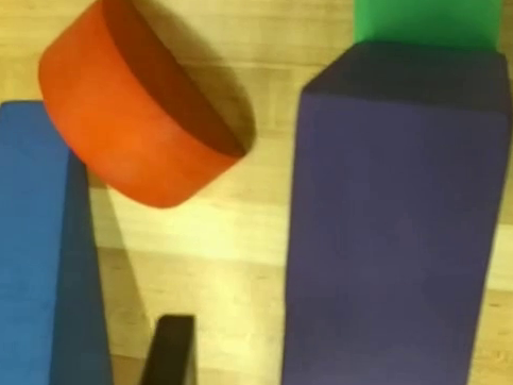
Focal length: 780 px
Compare the depth of the red half-round block seen at column 140, row 106 and the purple block seen at column 391, row 271. Which is farther? Answer: red half-round block
Compute the depth of the blue wedge seen at column 40, row 271 in camera coordinates. I need it in millimetres. Leave out the unit. Answer: 306
is the surface at column 467, row 114 nearer to camera compared to the surface at column 70, row 226
Answer yes or no. Answer: yes
